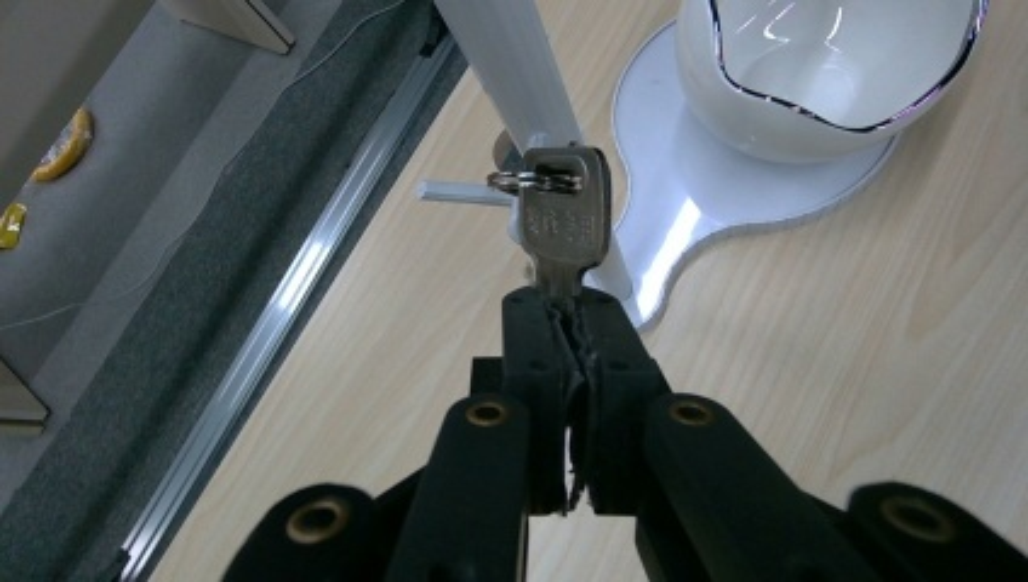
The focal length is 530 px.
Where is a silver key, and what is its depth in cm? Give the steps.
Location: (566, 200)
Endpoints: (564, 149), (564, 297)
Span in pixels = 297 - 149 = 148 px
Actual span ~ 3.1 cm
Depth = focal length * actual span / span in pixels = 530 * 3.1 / 148 = 11.1 cm
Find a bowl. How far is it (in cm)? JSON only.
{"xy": [811, 76], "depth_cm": 31.7}
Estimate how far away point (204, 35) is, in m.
1.501
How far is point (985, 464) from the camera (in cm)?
25.5
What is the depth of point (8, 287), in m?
1.413
